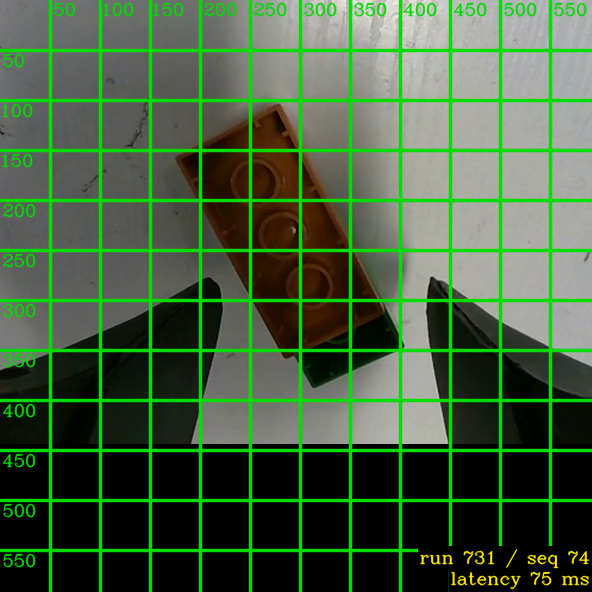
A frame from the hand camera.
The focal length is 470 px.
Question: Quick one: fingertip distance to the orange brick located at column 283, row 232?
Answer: 2.9 centimetres

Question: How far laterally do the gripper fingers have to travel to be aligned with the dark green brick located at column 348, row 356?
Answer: right by 0.8 centimetres

